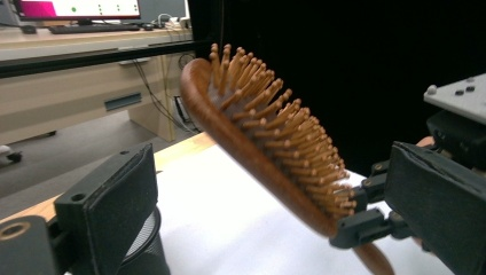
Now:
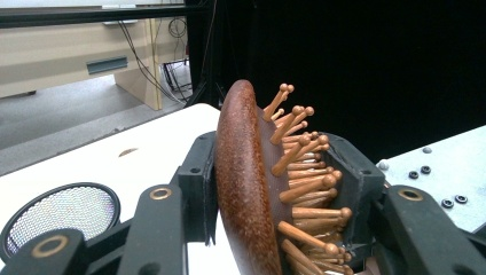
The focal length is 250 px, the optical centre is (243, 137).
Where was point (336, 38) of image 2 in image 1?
[340, 58]
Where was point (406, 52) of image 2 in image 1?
[410, 64]
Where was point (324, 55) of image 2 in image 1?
[330, 75]
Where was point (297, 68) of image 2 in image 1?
[304, 89]
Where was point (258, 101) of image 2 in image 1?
hidden
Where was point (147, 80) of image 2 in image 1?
[160, 113]
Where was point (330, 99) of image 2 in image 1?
[340, 116]
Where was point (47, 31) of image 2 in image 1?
[69, 74]
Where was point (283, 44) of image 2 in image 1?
[289, 68]
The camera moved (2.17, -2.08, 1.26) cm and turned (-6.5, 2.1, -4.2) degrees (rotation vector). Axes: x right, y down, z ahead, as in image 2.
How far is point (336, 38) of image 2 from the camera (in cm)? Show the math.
Match in image 1: (340, 58)
Lens distortion: small
With the camera's turn undone = (340, 58) rotated by (6.5, -2.1, 4.2) degrees = (340, 34)
Parallax in x = 340 - 336 = 4 px, too small to triangulate
Estimated depth ~ 111.8 cm
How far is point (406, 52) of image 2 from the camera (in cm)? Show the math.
Match in image 1: (410, 64)
Lens distortion: small
With the camera's turn undone = (410, 64) rotated by (6.5, -2.1, 4.2) degrees = (409, 47)
Parallax in y = 47 - 52 = -5 px, too small to triangulate
Estimated depth ~ 95.6 cm
